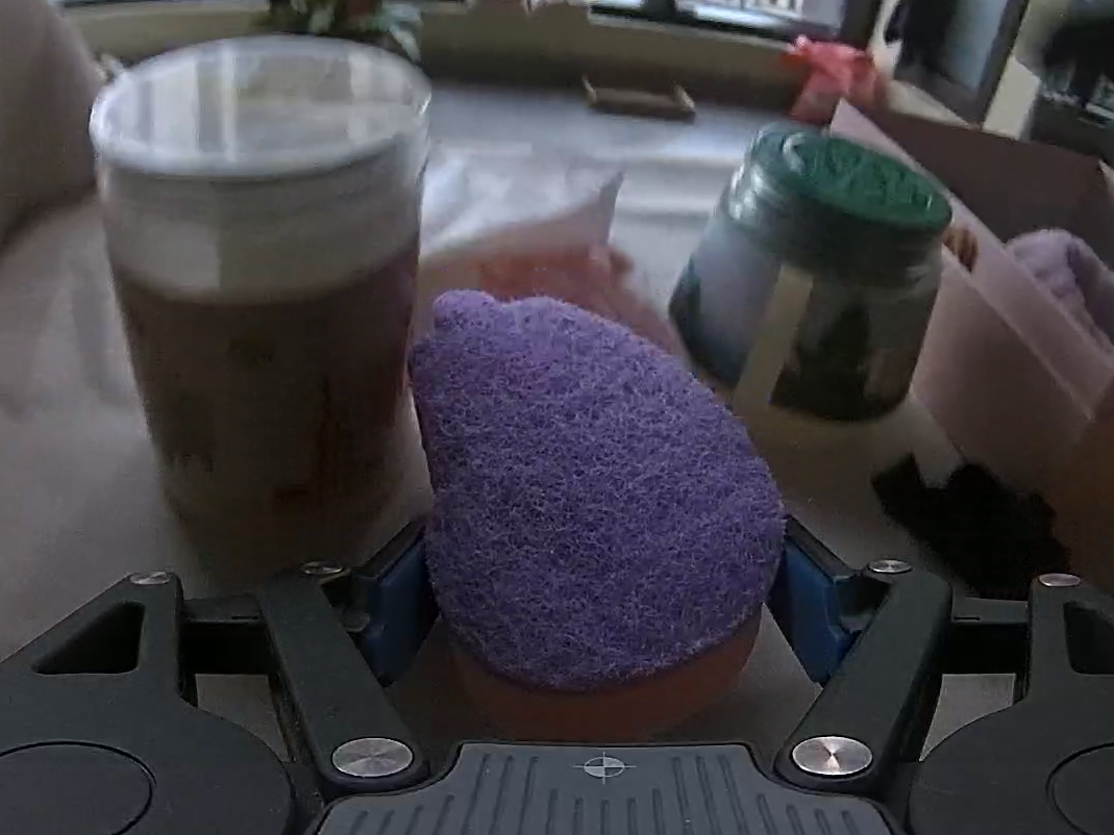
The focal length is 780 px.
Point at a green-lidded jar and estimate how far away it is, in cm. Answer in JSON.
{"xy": [815, 202], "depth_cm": 21.6}
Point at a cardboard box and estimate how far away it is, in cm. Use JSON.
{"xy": [1012, 376], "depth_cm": 25.1}
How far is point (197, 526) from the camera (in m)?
0.179
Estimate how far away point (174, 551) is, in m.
0.172
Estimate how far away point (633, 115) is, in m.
2.073
